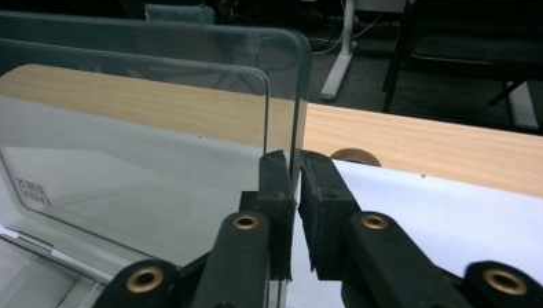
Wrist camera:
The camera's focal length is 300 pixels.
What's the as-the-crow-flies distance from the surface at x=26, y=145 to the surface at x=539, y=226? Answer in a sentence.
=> As the crow flies, the surface at x=26, y=145 to the surface at x=539, y=226 is 0.33 meters.
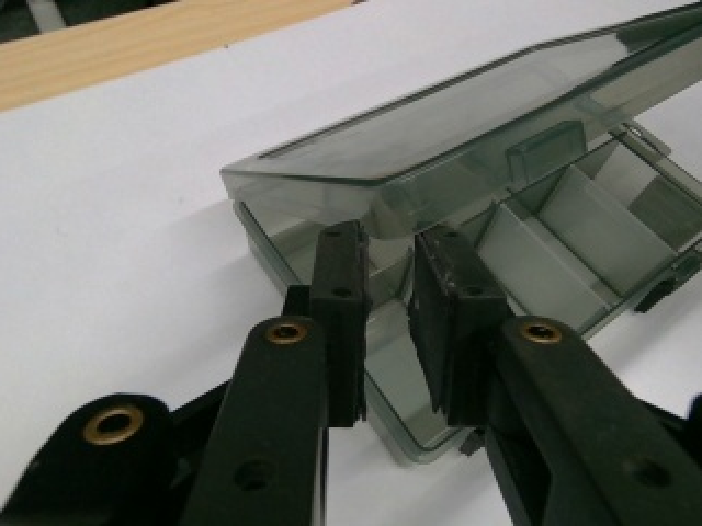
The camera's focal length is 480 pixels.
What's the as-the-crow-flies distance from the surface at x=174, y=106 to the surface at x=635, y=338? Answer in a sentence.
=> As the crow flies, the surface at x=174, y=106 to the surface at x=635, y=338 is 0.28 meters.
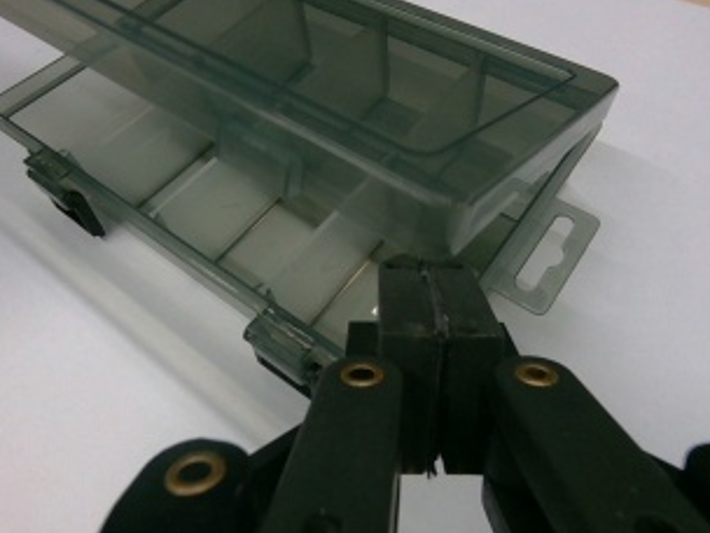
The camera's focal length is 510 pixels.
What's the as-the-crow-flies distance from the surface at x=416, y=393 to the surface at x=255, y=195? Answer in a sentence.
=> As the crow flies, the surface at x=416, y=393 to the surface at x=255, y=195 is 0.14 meters.
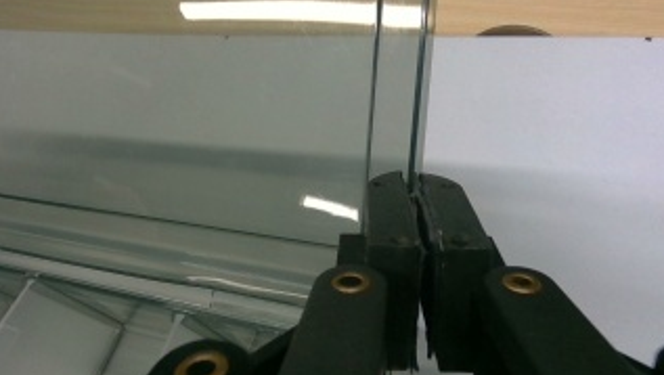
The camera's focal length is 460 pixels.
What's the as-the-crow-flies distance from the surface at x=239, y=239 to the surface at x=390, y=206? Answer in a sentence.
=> As the crow flies, the surface at x=239, y=239 to the surface at x=390, y=206 is 0.08 meters.
